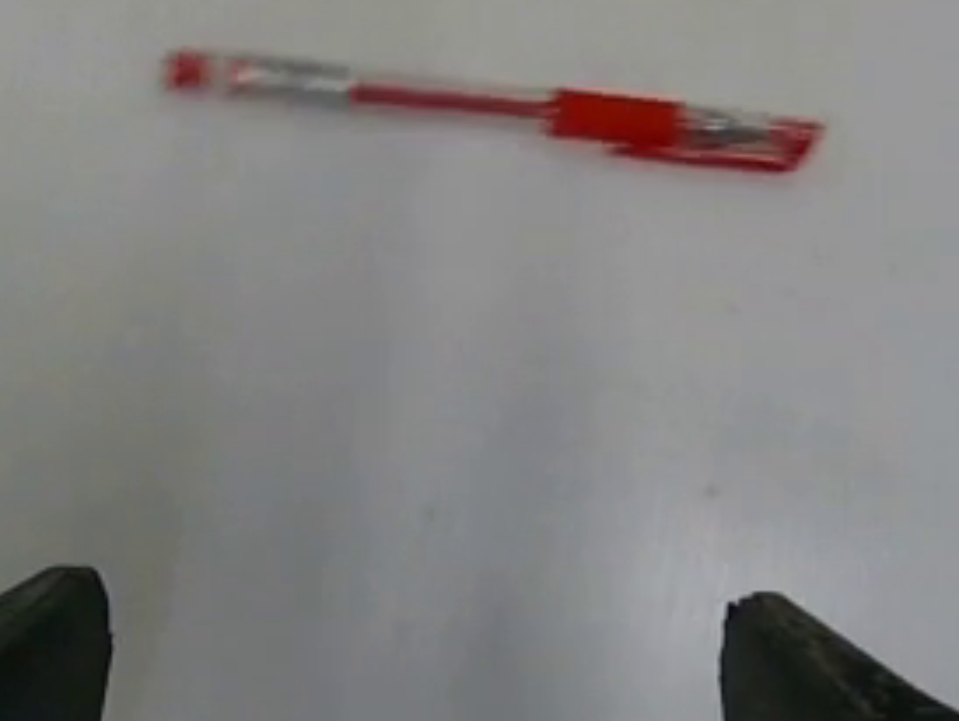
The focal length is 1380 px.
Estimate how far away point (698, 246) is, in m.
0.311
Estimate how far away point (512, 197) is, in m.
0.302
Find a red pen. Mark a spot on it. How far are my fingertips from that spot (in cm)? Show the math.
Where the fingertips would meet: at (406, 618), depth ≈ 14.9 cm
Red pen: at (645, 127), depth ≈ 30.8 cm
Forward = object depth - fingertip depth = 30.8 - 14.9 = 15.9 cm
Right of the fingertips ≈ 4.7 cm
Down from the fingertips ≈ -9.2 cm
Straight-line distance = √(forward² + right² + down²) = √(15.9² + 4.7² + (-9.2)²) = 19.0 cm
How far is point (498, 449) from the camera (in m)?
0.285
